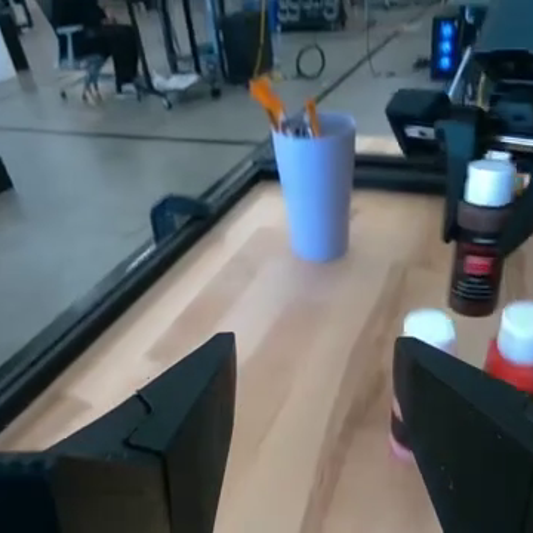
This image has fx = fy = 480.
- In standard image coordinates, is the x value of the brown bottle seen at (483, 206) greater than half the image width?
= yes
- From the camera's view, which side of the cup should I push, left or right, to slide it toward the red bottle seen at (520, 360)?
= left
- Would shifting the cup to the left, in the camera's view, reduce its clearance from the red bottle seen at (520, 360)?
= no
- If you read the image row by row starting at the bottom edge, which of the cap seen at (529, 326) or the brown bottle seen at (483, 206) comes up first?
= the cap
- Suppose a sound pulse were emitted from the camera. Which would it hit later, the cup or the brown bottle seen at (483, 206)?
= the cup
